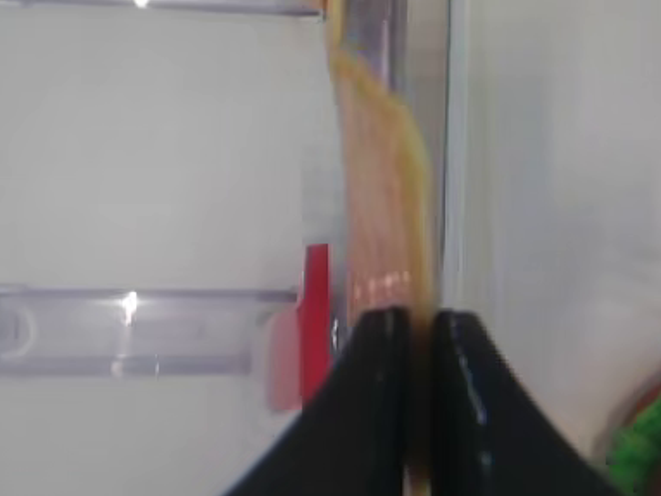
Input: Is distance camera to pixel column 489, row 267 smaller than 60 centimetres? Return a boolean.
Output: True
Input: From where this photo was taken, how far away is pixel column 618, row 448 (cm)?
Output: 35.0 centimetres.
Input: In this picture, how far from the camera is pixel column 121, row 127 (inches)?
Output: 13.9 inches.
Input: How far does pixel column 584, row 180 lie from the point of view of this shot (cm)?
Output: 35.9 centimetres.
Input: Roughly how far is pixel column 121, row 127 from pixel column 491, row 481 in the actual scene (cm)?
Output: 30.2 centimetres.
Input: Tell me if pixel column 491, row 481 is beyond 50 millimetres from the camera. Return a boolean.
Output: True
